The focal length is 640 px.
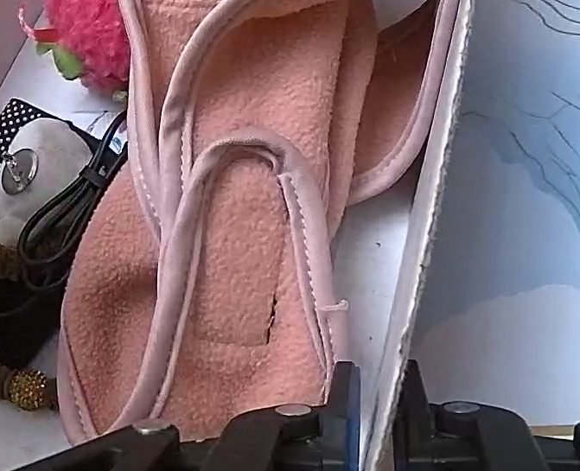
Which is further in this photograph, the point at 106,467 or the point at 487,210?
the point at 487,210

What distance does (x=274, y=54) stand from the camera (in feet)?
0.53

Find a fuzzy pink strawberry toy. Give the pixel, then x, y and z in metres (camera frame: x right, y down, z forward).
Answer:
[88,11], at (-0.072, -0.076, 0.206)

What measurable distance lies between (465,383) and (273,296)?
0.09m

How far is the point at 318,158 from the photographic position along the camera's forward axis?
0.17 meters

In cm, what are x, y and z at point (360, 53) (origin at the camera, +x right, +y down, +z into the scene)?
(1.9, -5.1, 17.2)

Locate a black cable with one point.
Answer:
[78,201]

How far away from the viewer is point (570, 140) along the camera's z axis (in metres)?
0.24

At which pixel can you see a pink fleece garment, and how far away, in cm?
[242, 132], 15.6 cm

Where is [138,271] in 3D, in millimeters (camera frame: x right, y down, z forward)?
(-41, 10, 170)

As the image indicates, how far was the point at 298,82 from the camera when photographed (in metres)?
0.16

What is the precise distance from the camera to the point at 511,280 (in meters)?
0.22

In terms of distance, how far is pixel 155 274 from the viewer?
0.17 m

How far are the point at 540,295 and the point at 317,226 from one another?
10.1 centimetres

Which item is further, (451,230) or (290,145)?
(451,230)

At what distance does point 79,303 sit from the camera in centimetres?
17.0

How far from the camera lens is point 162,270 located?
158 mm

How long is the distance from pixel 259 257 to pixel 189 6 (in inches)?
3.12

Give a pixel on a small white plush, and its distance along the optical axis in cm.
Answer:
(13, 184), 24.1 cm

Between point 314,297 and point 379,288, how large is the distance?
1.90 inches

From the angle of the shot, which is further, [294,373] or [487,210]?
[487,210]
